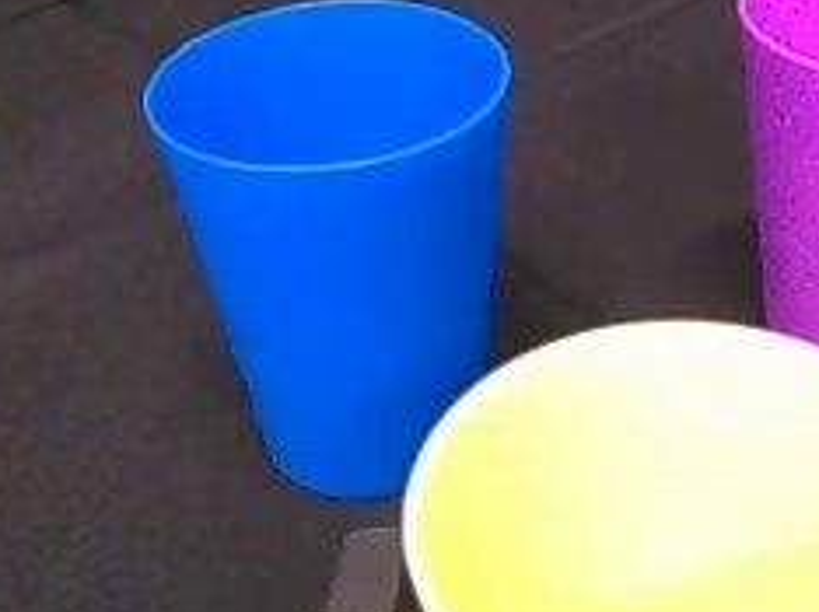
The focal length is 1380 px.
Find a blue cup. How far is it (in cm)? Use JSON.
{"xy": [334, 131], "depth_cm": 27.9}
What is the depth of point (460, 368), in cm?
25.9
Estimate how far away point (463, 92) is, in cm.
26.4
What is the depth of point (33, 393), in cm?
29.5
